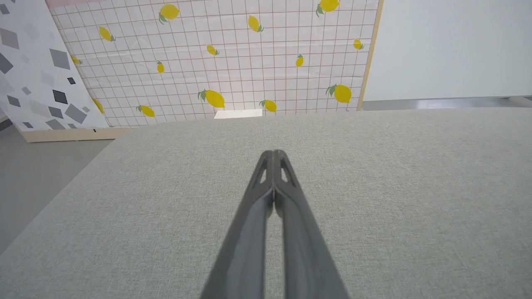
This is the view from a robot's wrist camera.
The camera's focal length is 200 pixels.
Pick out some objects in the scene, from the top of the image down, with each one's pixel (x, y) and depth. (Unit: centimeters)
white board: [423, 49], 99.4 cm
white patterned board: [146, 62], 86.5 cm
white board: [247, 113], 96.6 cm

